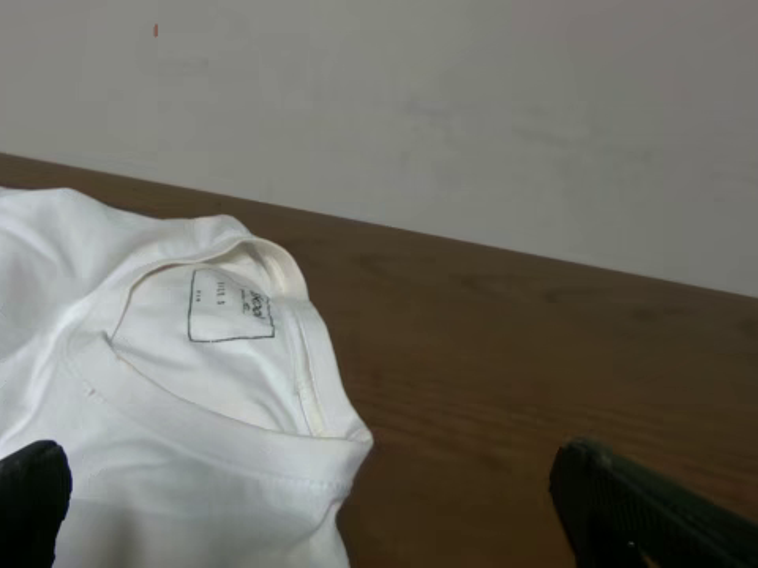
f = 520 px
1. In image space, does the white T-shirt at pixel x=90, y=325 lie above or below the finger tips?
Above
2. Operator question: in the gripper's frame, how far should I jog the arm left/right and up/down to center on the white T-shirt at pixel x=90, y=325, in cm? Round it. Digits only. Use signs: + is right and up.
[-10, -5]
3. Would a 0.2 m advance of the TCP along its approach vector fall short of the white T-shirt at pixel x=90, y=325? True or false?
False
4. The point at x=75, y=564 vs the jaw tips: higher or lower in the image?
Lower
